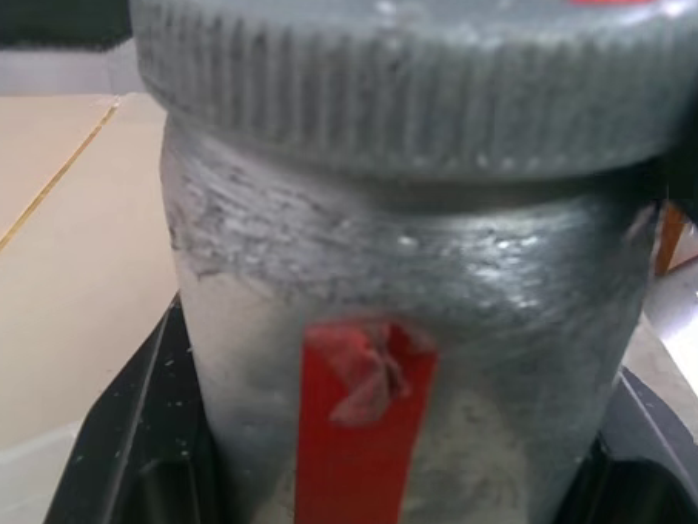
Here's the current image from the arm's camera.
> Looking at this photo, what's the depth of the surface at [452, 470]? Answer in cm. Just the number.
5.7
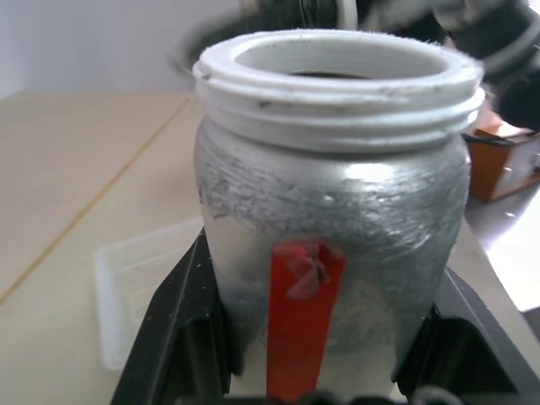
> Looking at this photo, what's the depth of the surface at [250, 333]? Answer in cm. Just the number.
6.1
